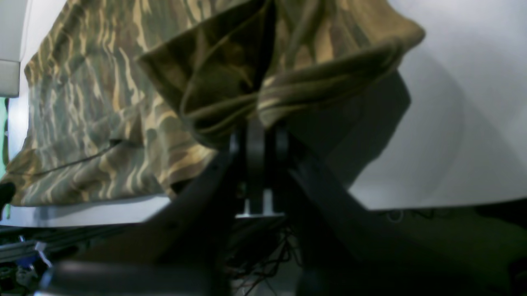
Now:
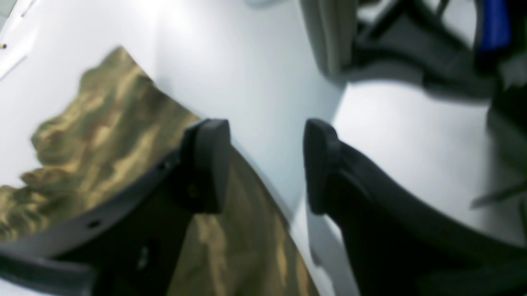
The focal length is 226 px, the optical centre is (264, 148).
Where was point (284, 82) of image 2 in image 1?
out of view
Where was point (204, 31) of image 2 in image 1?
out of view
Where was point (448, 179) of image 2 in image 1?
out of view
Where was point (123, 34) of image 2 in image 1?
out of view
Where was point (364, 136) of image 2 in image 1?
out of view
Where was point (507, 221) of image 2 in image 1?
out of view
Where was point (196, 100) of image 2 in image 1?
out of view
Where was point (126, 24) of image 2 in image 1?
out of view
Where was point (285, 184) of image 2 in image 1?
out of view
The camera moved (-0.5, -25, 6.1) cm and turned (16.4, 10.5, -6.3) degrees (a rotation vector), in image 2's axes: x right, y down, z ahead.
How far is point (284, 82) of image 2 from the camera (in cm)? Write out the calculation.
Same point in image 1: out of view, so can't triangulate
Depth by eye ≈ 20.0 cm
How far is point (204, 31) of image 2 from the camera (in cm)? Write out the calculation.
Same point in image 1: out of view, so can't triangulate
Depth by eye ≈ 25.8 cm
